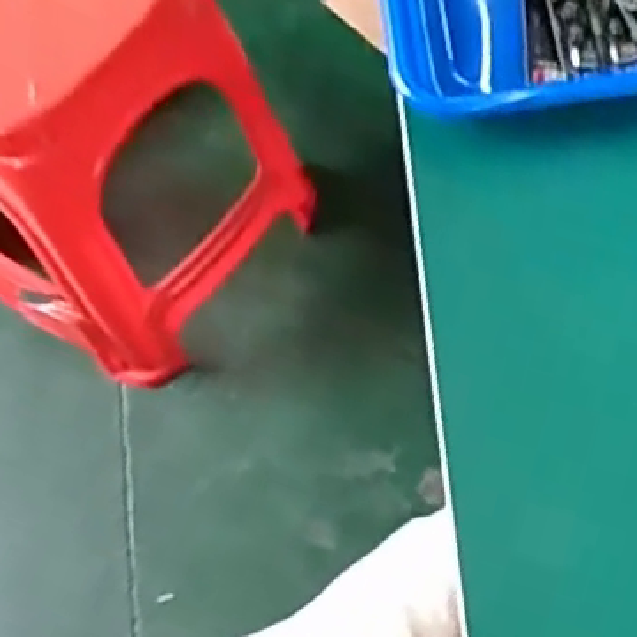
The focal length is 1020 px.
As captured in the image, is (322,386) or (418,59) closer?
(418,59)

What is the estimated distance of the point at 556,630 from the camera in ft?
1.518

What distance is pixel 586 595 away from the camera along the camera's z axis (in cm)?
46.8

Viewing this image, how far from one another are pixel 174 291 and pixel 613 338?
0.768 m

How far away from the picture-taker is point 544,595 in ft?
1.528

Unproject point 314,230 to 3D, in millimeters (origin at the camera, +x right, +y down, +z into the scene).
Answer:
(-4, -112, 1386)

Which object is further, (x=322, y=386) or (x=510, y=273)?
(x=322, y=386)

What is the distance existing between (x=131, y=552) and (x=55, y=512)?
11.5cm

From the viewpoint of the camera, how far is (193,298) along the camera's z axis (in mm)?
1242

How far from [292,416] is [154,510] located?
0.765 feet

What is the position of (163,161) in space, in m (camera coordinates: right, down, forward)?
(-0.213, -0.215, 1.523)

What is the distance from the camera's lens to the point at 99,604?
3.934ft

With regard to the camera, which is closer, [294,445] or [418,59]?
[418,59]

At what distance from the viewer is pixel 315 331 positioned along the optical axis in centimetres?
140.7

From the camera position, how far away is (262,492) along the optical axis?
4.041ft

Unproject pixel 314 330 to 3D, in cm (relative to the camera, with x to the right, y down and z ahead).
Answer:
(-0.5, 1.7, 140.3)

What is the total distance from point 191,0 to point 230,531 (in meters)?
0.581

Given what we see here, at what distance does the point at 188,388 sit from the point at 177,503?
0.148 metres

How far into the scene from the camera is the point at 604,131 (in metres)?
0.528

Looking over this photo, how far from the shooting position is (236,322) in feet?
4.420

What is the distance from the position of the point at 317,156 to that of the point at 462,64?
0.809m
